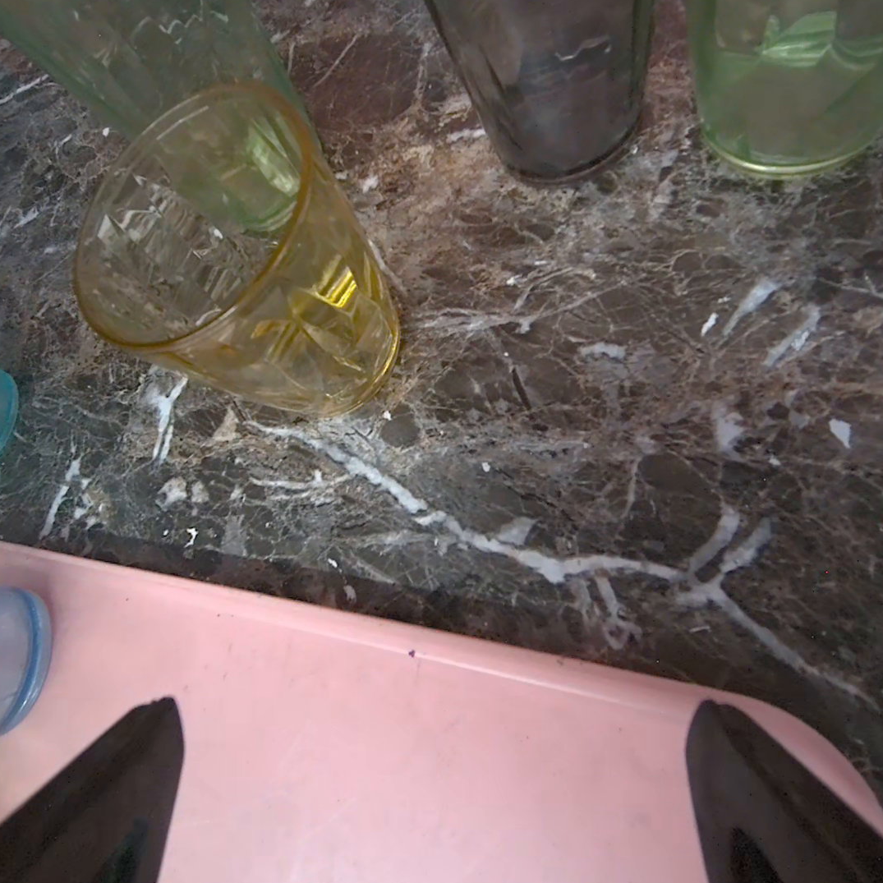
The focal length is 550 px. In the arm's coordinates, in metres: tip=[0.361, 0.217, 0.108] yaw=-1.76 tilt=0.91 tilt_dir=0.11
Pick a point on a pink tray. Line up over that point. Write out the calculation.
Pink tray: at (400, 756)
Spot straight below the gripper: (527, 702)
Offset right in the picture ≈ -0.044 m
Offset up in the picture ≈ -0.016 m
Picture right, in the arm's axes = (cos(yaw), sin(yaw)) = (cos(-1.76), sin(-1.76)) = (-0.188, -0.982)
Picture up, in the arm's axes = (-sin(yaw), cos(yaw)) = (0.982, -0.188)
Move = offset right × picture right + offset up × picture up = -0.044 × (-0.188, -0.982) + (-0.016) × (0.982, -0.188) = (-0.007, 0.046) m
Goal = tip + move = (0.361, 0.217) + (-0.007, 0.046) = (0.354, 0.263) m
Distance to move = √((-0.007)² + 0.046²) = 0.047 m
Already lined up (within 0.02 m)? 0.047 ≥ 0.02, so no
